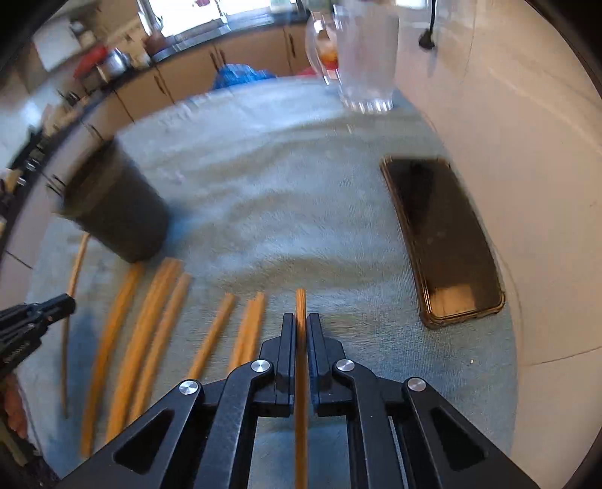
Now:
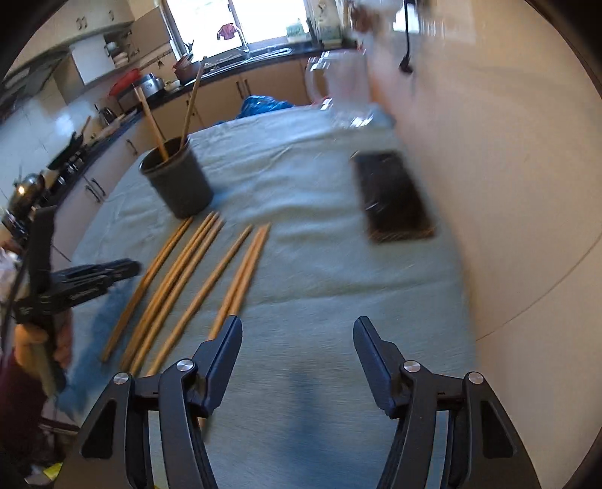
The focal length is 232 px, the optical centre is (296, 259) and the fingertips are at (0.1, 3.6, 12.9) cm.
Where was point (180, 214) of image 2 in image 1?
[126, 257]
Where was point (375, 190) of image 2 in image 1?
[425, 229]
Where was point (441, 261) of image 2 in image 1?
[505, 349]
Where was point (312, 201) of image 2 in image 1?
[329, 247]
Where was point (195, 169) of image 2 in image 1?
[138, 187]
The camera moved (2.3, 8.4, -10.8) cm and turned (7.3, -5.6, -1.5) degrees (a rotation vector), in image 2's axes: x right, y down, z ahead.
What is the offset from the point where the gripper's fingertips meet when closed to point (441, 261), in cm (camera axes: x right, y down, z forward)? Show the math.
Same point in image 1: (505, 349)
Lens distortion: too large to triangulate
Depth by eye ~ 19.7 cm
Right of the camera ~ 14.4 cm
Down from the camera ~ 0.2 cm
Offset = (right, down, depth) - fingertips = (14.4, 0.2, 19.7) - (0.1, 3.6, 12.9) = (14.3, -3.4, 6.8) cm
Would the fingertips close on that exact spot? no
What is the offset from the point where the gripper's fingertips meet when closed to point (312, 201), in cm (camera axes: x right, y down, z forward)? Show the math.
Same point in image 1: (329, 247)
Lens distortion: small
Corrected for the turn = (329, 247) rotated by (-7.3, 5.6, 1.5) degrees = (353, 278)
Parallax in y = 278 - 201 = 77 px
Pixels from centre = 278 - 259 = 19 px
Depth = (focal length * move down - pixels from centre * move ahead) / parallax = (232 * 8.4 - 19 * (-10.8)) / 77 = (1948.8 - (-205.2)) / 77 = 2154 / 77 = 28.0 cm
Right of the camera ~ 2.0 cm
Down from the camera ~ -7.3 cm
Offset = (right, down, depth) - fingertips = (2.0, -7.3, 28.0) - (0.1, 3.6, 12.9) = (1.9, -10.9, 15.1) cm
Would the fingertips close on that exact spot? no
